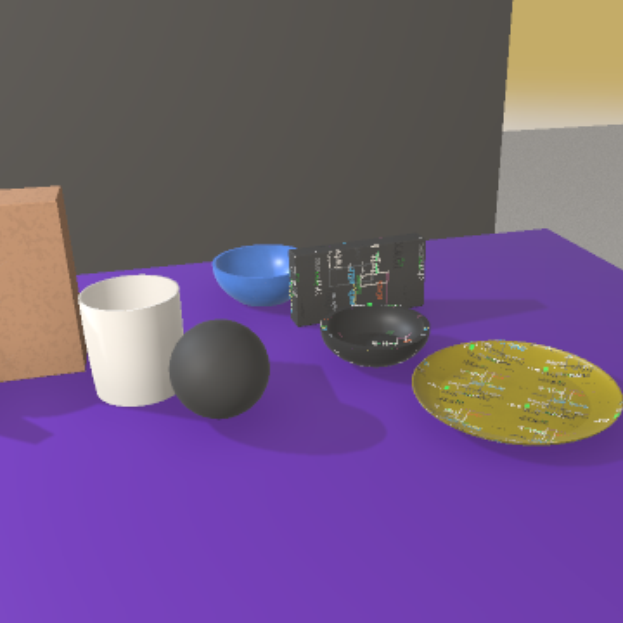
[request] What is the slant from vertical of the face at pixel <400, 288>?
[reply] 0 degrees.
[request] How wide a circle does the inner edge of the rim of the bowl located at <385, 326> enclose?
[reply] 77 mm.
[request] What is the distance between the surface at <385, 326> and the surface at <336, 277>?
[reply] 61 mm.
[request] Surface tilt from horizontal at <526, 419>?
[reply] 0 degrees.
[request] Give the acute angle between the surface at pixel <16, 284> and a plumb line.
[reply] 0 degrees.
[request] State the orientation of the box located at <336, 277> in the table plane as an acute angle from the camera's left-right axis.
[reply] 19 degrees.
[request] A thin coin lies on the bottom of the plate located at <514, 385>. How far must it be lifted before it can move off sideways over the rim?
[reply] 9 mm.
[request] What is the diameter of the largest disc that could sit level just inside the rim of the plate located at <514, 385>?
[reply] 142 mm.
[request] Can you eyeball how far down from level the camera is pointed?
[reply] 24 degrees.
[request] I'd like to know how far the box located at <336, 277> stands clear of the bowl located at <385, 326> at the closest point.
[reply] 30 mm.
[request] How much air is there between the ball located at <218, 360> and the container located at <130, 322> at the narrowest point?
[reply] 11 mm.
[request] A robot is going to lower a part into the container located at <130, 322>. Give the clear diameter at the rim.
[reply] 65 mm.
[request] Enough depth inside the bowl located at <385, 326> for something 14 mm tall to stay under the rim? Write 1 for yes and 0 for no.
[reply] 1
